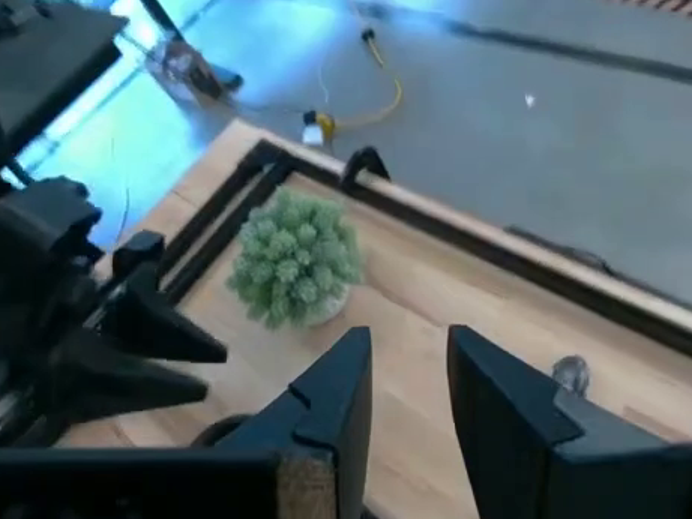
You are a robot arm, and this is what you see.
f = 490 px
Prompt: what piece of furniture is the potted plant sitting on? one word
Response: table

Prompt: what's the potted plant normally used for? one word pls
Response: decoration

Prompt: How far from the camera would you say the spiky green potted plant seen at (299, 261) is? In metres, please.
Response: 0.49

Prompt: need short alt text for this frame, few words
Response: Robot grippers over a wooden tabletop with a plant

Prompt: Tell me how far it is between pixel (397, 107) and the spiky green potted plant seen at (299, 261). In metres, please.
Response: 1.63

